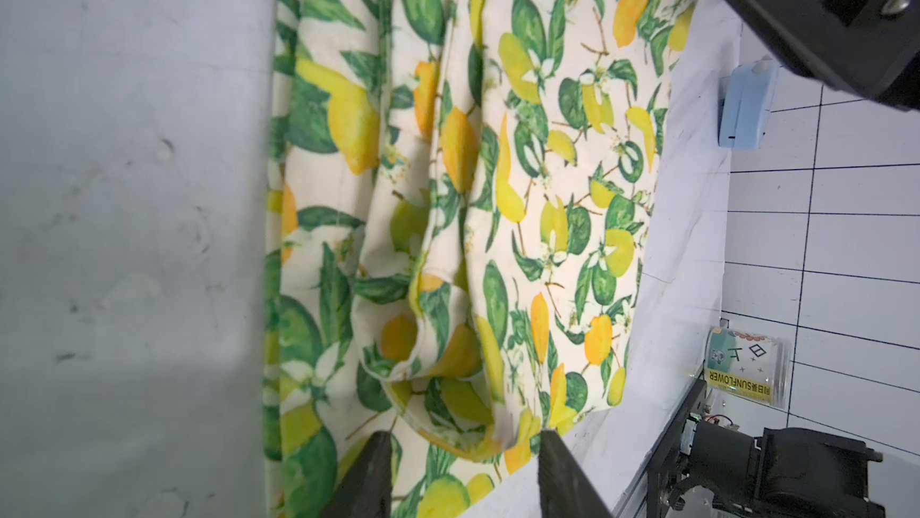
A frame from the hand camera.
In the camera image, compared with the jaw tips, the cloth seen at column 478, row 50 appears higher.
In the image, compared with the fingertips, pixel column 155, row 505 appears lower.
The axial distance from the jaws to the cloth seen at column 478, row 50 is 5.8 centimeters.
